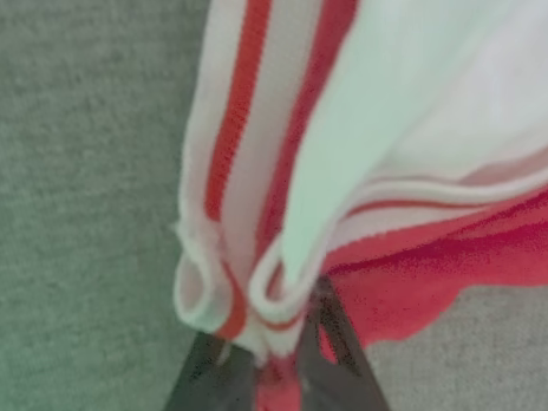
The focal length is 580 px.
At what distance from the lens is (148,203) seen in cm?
10.3

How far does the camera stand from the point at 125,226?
4.09 inches

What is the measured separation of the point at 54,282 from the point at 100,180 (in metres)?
0.021

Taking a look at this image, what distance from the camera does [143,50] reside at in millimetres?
95

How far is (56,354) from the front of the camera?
0.109m

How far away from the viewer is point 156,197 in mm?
103

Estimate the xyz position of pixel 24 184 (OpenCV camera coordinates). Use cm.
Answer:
(-4.2, -0.3, 9.8)

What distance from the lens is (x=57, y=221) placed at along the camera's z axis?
10.1cm

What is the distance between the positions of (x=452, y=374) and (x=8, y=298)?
0.328 ft

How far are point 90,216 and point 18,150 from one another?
0.016m

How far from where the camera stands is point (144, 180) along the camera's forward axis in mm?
102

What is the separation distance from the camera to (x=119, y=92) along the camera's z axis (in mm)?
97

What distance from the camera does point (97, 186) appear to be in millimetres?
101

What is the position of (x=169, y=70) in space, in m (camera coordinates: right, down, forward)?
(-0.018, -0.023, 0.097)

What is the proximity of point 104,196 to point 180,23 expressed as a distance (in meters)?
0.032

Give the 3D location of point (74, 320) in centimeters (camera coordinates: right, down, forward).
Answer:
(-3.7, 2.1, 10.8)

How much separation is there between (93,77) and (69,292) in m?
0.039
